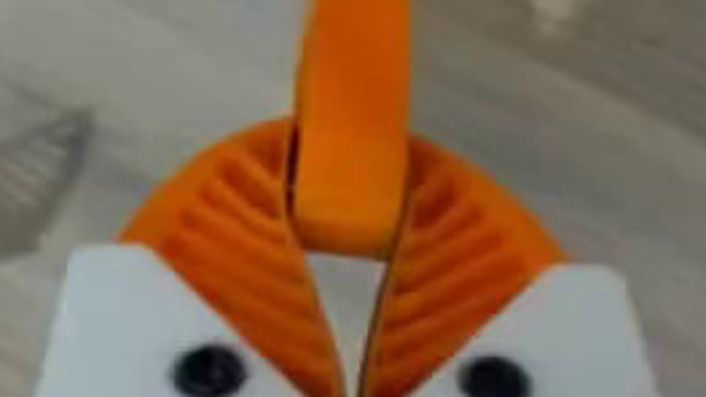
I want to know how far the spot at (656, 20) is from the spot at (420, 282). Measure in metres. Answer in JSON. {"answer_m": 0.184}
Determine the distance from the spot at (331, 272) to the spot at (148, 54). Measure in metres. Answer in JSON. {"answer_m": 0.109}
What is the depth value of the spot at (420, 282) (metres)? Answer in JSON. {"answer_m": 0.171}
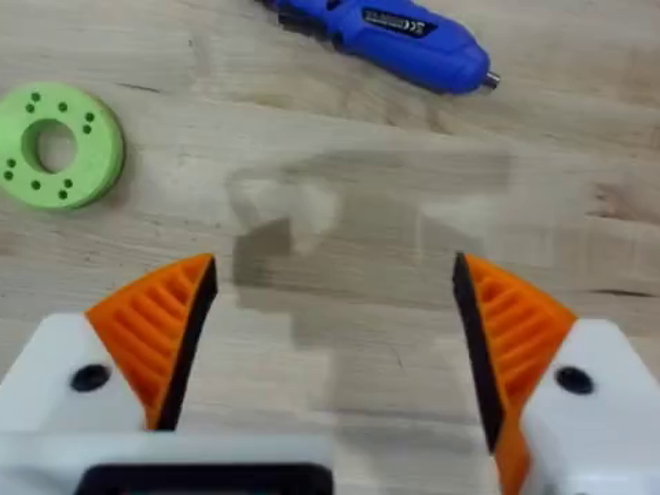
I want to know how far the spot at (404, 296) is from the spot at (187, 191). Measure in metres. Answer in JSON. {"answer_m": 0.185}
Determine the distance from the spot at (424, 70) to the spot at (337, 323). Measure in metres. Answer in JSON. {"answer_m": 0.197}
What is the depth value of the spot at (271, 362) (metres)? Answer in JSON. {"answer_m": 0.391}
